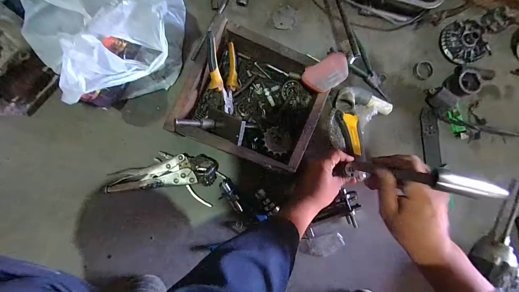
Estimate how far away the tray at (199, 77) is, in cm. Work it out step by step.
Opposite edges: (185, 67), (317, 122)
Real size ~ 27.8 cm
Size in pixels = sqrt((317 - 185)**2 + (122 - 67)**2) = 143 px
Focal length ~ 240 px
Depth = focal length * real size / size in pixels = 240 * 27.8 / 143 = 46.7 cm
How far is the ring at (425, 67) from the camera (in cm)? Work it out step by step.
Opposite edges: (412, 70), (433, 70)
Real size ~ 4.7 cm
Size in pixels = 433 - 412 = 21 px
Depth = focal length * real size / size in pixels = 240 * 4.7 / 21 = 53.7 cm
